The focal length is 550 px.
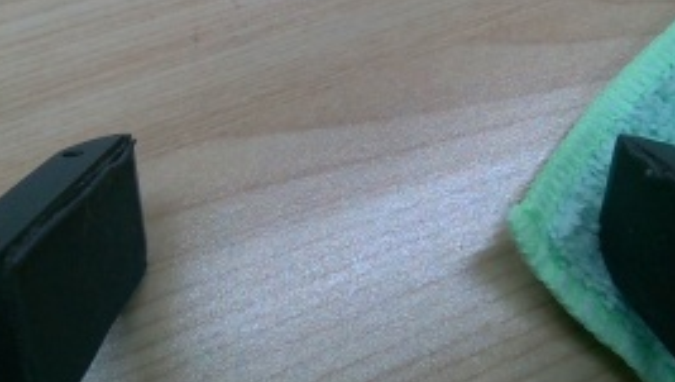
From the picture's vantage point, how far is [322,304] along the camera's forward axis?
0.098m

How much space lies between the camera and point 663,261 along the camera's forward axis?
3.09 inches

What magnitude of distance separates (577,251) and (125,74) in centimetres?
9.6

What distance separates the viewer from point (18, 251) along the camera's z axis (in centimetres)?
6.2

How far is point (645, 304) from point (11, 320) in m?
0.086

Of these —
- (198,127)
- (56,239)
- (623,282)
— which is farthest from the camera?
(198,127)

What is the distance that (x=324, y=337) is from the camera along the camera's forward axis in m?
0.096

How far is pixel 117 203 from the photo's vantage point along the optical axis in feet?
0.268

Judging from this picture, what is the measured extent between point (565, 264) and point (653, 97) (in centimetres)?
4.0

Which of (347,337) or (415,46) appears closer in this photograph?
(347,337)

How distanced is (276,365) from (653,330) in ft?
0.195

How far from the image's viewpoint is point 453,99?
0.378 feet

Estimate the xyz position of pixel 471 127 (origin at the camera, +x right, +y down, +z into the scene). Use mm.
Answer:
(28, -13, 113)

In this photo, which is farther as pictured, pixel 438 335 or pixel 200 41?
pixel 200 41

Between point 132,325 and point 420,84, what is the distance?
0.241 feet

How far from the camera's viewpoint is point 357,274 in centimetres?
10.1

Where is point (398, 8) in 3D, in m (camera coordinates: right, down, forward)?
(0.014, -0.042, 0.125)

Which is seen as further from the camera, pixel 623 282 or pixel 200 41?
pixel 200 41

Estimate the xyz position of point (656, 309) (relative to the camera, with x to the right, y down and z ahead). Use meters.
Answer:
(0.047, 0.017, 0.081)

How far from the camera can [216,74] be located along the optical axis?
0.383 ft

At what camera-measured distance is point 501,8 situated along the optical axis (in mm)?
125

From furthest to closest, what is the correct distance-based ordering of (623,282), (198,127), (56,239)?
(198,127) → (623,282) → (56,239)
